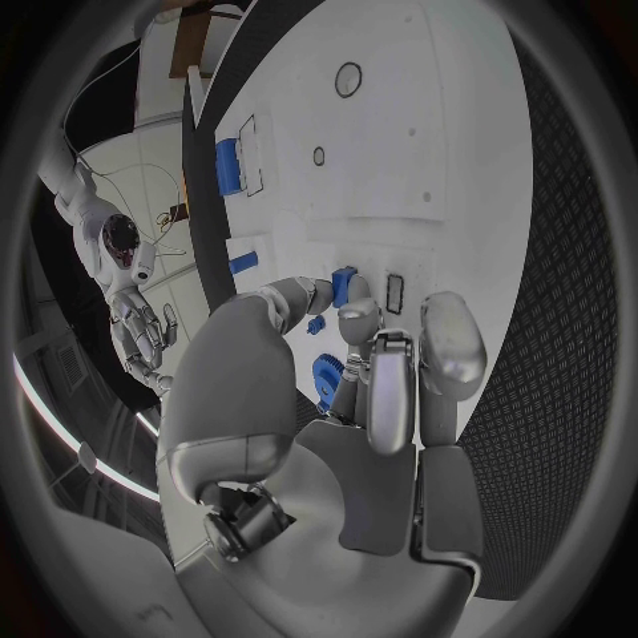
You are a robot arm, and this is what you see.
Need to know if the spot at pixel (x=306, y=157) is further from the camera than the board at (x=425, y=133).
yes

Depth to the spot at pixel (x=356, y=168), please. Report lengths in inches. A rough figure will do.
I'd say 4 in.

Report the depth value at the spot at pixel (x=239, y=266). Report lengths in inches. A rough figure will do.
It's roughly 8 in from the lens.

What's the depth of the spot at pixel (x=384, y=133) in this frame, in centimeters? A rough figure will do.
About 8 cm.

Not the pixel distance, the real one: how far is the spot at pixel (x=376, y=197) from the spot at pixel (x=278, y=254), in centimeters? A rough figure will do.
Approximately 14 cm.

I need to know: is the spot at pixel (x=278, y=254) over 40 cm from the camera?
no

